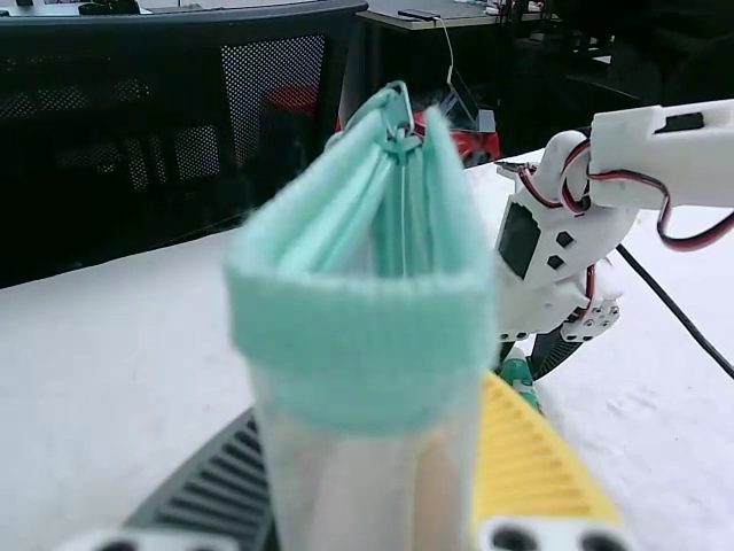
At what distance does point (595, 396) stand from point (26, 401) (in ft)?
1.194

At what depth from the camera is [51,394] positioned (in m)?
0.341

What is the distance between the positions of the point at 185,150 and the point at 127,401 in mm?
336

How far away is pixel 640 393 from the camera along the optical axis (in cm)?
32.7

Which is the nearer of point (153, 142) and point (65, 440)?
point (65, 440)

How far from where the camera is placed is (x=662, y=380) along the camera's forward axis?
336 mm

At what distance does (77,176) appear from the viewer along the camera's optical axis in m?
0.551

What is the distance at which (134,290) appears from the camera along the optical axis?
0.436 meters

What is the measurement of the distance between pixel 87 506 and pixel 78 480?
2.0cm

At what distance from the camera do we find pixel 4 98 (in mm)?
471

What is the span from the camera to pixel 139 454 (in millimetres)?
299

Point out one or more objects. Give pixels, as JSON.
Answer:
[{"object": "pouch", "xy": [361, 287]}]

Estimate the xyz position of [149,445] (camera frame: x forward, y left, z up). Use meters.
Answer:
(0.303, 0.128, -0.097)

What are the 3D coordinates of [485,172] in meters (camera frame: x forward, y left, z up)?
(0.635, -0.143, 0.130)

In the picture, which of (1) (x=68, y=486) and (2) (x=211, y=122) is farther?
(2) (x=211, y=122)

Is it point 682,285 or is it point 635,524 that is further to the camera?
point 682,285

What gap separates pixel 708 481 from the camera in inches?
10.79

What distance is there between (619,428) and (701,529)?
0.215ft
